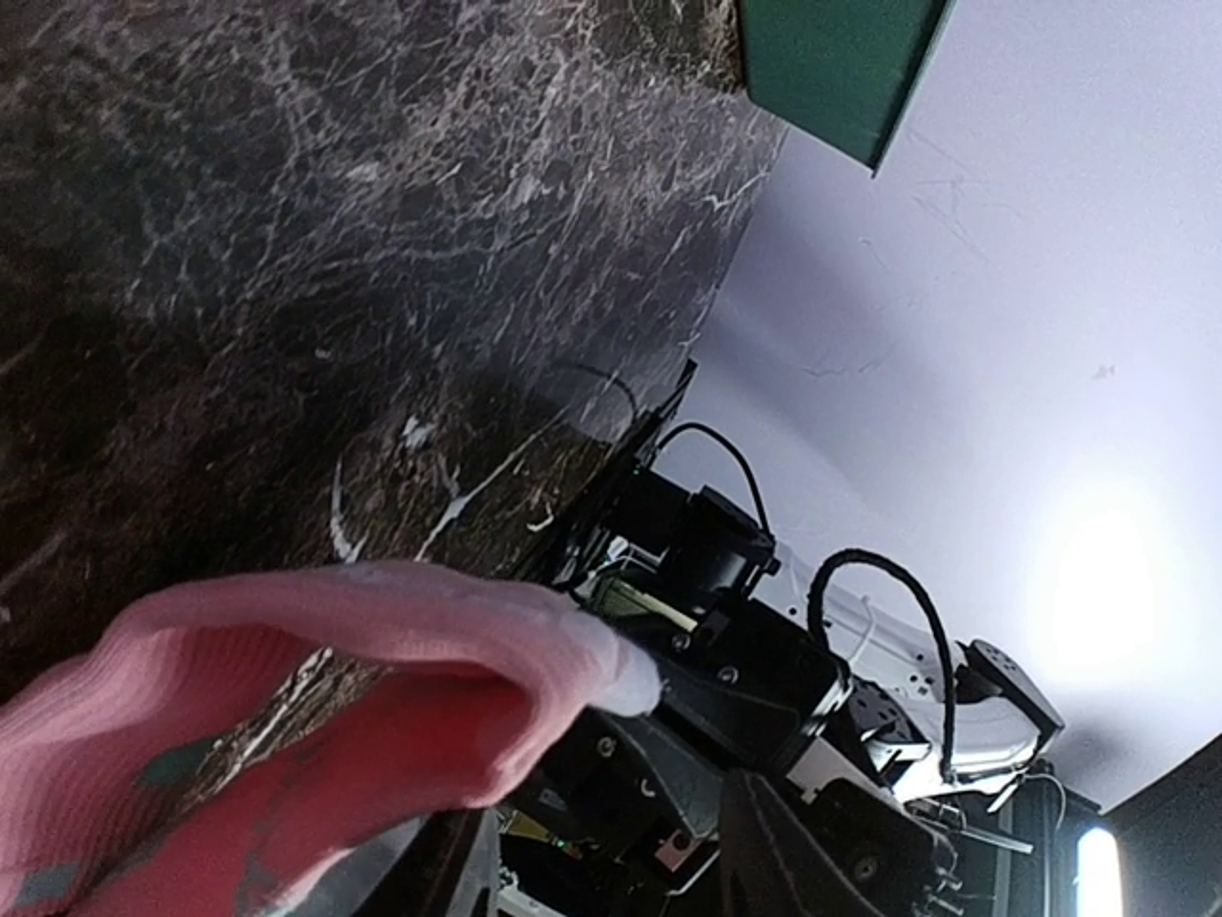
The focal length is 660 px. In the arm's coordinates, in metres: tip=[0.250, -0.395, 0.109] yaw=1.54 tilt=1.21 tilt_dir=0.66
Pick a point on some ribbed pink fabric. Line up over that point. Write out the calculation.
Ribbed pink fabric: pixel (499, 660)
Where the gripper would land: (351, 643)
Error right in the image ≈ 0.011 m
Error up in the image ≈ 0.000 m
Image right, in the arm's axes = (cos(yaw), sin(yaw)) = (cos(1.54), sin(1.54)) = (0.031, 1.000)
Image up, in the arm's axes = (-sin(yaw), cos(yaw)) = (-1.000, 0.031)
Move = error right * image right + error up * image up = 0.011 * (0.031, 1.000) + 0.000 * (-1.000, 0.031) = (0.000, 0.011) m
Target = tip + move = (0.250, -0.395) + (0.000, 0.011) = (0.250, -0.384) m
Distance to move = sqrt(0.000^2 + 0.011^2) = 0.011 m
Lined up already (within 0.02 m)? 0.011 < 0.02, so yes
